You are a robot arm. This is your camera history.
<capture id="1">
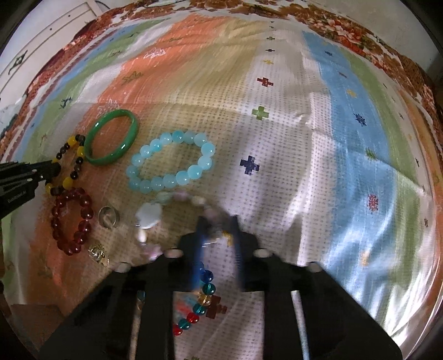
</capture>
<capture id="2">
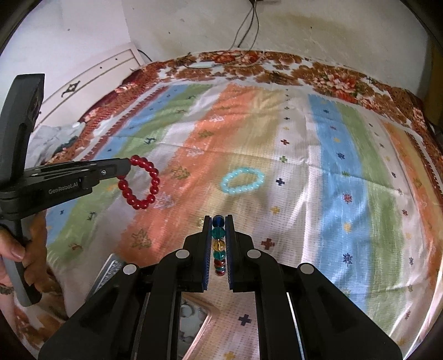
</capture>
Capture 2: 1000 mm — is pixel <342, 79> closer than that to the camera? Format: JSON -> {"answer": true}
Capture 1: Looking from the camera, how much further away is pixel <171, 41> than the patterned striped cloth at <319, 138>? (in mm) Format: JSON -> {"answer_mm": 89}
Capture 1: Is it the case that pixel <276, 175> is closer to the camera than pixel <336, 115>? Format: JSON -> {"answer": true}
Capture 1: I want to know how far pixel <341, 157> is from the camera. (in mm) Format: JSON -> {"answer_mm": 140}
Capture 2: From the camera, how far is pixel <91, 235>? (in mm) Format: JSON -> {"answer_mm": 250}
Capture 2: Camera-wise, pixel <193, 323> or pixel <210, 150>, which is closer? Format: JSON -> {"answer": "pixel <193, 323>"}
